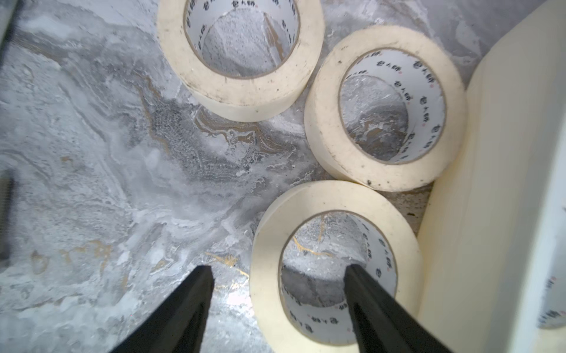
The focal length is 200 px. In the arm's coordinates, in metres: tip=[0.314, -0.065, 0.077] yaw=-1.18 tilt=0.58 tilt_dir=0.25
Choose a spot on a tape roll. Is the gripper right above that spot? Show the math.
Tape roll: pixel (390, 53)
Spot straight below the gripper: (274, 255)
Offset right in the picture ~ 0.088 m
Offset up in the picture ~ 0.135 m
Picture right, in the arm's axes = (cos(yaw), sin(yaw)) = (cos(-1.18), sin(-1.18)) = (0.381, -0.925)
Picture up, in the arm's axes = (-sin(yaw), cos(yaw)) = (0.925, 0.381)
Move = offset right * picture right + offset up * picture up = 0.088 * (0.381, -0.925) + 0.135 * (0.925, 0.381) = (0.158, -0.030) m
Target = tip + move = (0.314, -0.065) + (0.158, -0.030) = (0.472, -0.095) m
Length of the move = sqrt(0.158**2 + (-0.030)**2) = 0.161 m
Lined up (within 0.02 m)? 0.161 >= 0.02, so no
